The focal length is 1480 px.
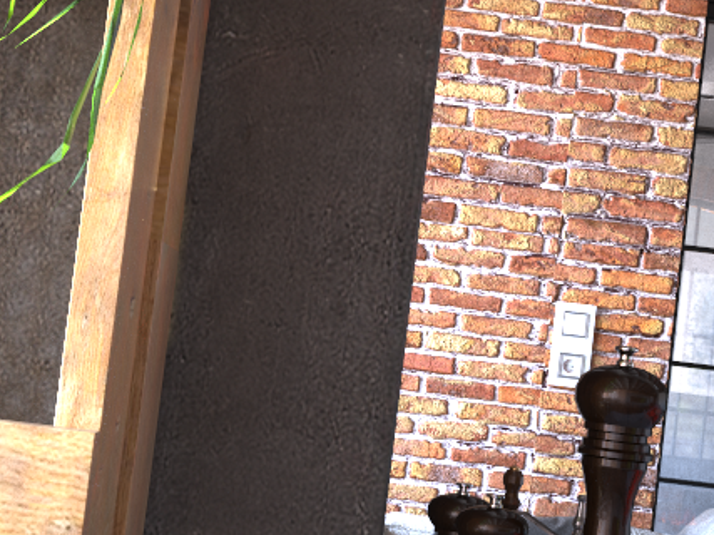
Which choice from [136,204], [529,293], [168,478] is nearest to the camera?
[136,204]

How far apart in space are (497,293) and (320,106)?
12.0ft

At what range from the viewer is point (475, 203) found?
457cm

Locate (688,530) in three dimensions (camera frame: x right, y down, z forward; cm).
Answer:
(106, 84, 473)

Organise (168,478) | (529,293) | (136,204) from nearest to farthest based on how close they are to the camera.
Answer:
(136,204) → (168,478) → (529,293)

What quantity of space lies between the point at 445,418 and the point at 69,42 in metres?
3.67

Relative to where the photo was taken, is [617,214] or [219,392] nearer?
[219,392]

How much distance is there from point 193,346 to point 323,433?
98 millimetres

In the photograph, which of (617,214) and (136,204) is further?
(617,214)

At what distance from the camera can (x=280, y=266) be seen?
932mm

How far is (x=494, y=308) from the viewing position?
179 inches

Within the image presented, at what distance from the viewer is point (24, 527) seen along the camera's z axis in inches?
28.0

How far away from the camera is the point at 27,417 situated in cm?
92

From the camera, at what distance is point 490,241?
15.0ft

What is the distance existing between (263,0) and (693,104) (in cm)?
384

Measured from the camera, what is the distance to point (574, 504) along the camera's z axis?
4524mm

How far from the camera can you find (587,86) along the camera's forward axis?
4595mm

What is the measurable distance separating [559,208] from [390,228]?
369 centimetres

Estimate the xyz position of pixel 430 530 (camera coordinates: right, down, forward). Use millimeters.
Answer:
(208, 746, 4195)

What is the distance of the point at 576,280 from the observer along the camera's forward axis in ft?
15.0

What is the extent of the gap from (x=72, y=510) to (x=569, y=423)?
3.92 metres

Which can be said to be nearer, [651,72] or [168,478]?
[168,478]

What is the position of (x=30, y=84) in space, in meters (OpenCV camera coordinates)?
(-0.21, -0.12, 0.93)
